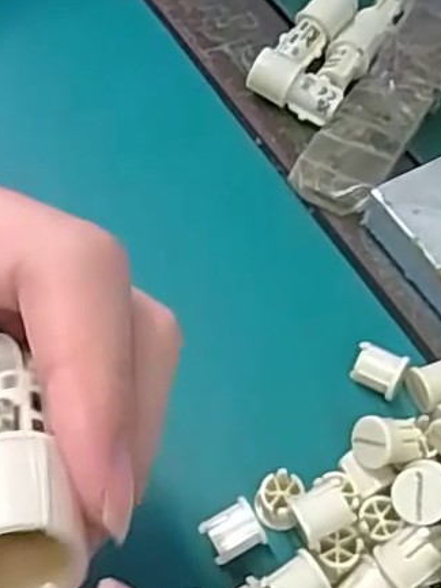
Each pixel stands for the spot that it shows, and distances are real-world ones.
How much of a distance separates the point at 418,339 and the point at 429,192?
0.055 metres

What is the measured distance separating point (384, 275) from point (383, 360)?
4.2 cm

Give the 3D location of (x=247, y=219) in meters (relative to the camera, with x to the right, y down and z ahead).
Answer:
(0.012, -0.034, 0.357)

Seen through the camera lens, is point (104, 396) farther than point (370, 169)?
No

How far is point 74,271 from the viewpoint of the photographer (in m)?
0.130

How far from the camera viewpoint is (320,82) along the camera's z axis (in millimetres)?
333

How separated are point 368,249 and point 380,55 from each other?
0.329ft

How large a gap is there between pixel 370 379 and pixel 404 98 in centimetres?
13.6

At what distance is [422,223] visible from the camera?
11.26 inches

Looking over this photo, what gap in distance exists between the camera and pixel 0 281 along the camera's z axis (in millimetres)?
137

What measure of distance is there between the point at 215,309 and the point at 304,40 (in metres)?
0.131

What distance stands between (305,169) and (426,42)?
96 millimetres

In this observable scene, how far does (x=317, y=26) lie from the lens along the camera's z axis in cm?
34.9

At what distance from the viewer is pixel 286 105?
337mm

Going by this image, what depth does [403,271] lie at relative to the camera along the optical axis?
0.294 meters

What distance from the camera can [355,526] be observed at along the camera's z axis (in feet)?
0.784

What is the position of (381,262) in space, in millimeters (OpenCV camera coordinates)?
(62, -12, 301)

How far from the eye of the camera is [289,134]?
336 millimetres

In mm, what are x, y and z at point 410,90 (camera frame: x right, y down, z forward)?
(82, -88, 341)
